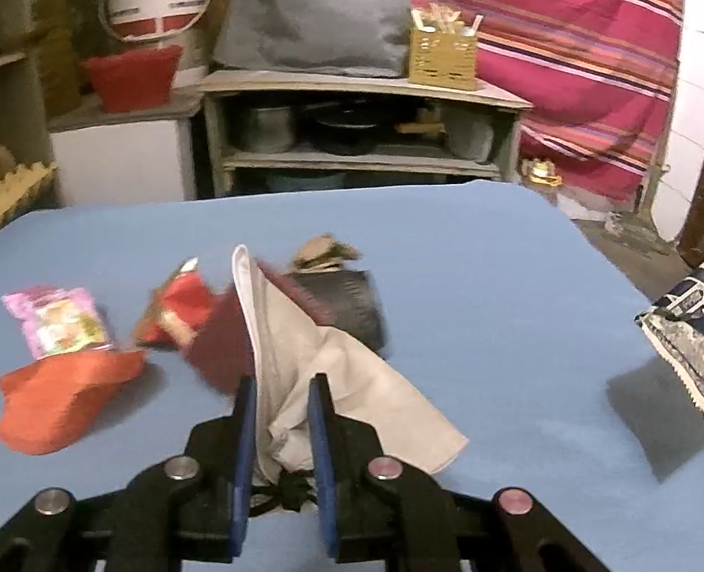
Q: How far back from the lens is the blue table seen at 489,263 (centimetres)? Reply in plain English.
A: Seen from the camera, the blue table seen at 489,263 lies at a depth of 40.8 centimetres.
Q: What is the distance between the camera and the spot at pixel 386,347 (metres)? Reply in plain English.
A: The spot at pixel 386,347 is at a depth of 0.310 metres.
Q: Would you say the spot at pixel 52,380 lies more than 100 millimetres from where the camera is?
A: Yes
